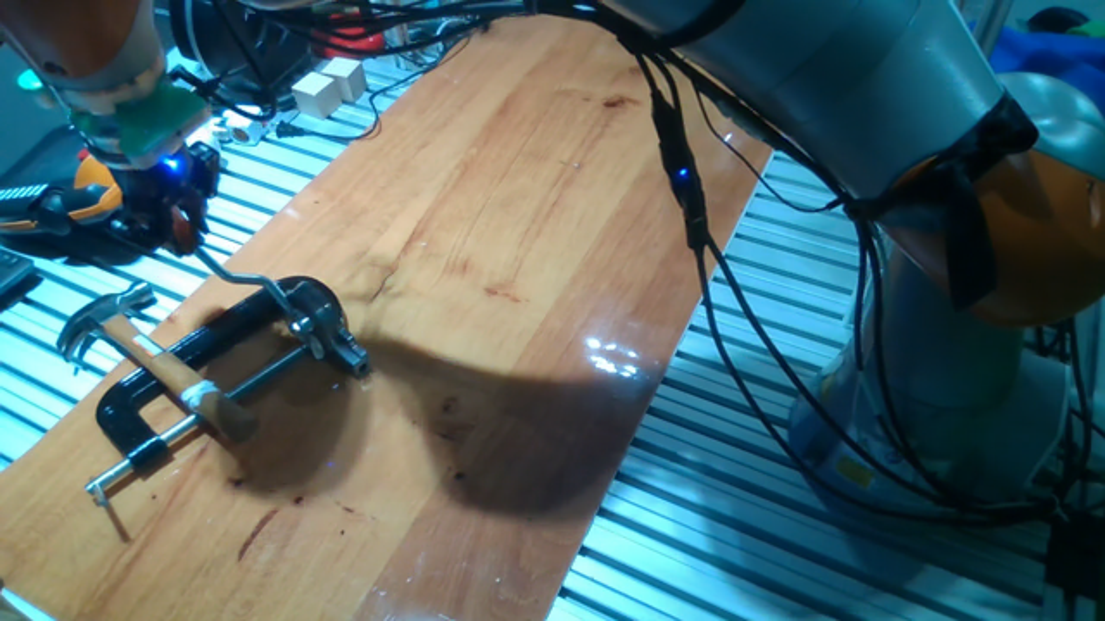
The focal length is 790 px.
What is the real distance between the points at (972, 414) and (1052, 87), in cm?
26.2
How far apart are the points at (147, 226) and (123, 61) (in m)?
0.253
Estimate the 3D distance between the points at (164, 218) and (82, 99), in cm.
19.3
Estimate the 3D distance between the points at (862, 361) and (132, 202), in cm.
69.9
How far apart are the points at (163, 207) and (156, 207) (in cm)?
0.6
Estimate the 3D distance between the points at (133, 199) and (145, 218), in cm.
5.5
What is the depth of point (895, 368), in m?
0.671
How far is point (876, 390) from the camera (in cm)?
68.9
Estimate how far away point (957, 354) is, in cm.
65.2
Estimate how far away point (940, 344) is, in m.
0.657
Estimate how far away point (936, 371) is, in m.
0.655
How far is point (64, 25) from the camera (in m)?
0.555
